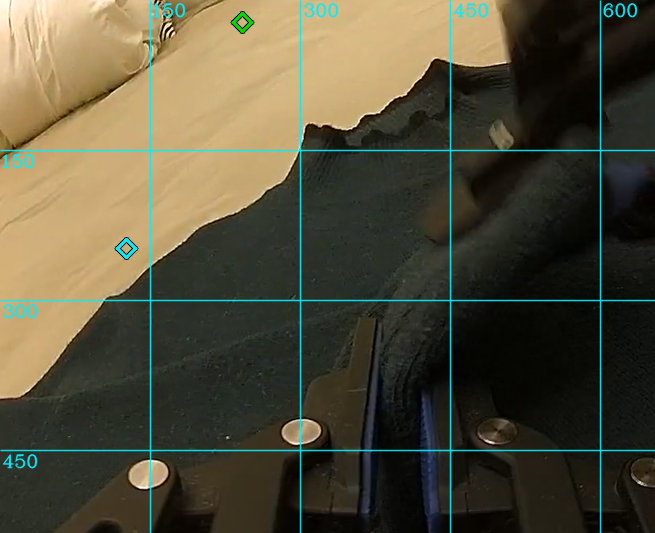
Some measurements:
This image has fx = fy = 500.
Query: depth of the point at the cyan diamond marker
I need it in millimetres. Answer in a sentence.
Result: From the lens, the point at the cyan diamond marker is about 287 millimetres away.
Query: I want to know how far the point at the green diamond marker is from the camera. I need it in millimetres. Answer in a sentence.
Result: The depth of the point at the green diamond marker is 828 millimetres.
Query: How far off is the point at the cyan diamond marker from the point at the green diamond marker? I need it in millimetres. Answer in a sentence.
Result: A straight line from the point at the green diamond marker to the point at the cyan diamond marker would be 689 millimetres long.
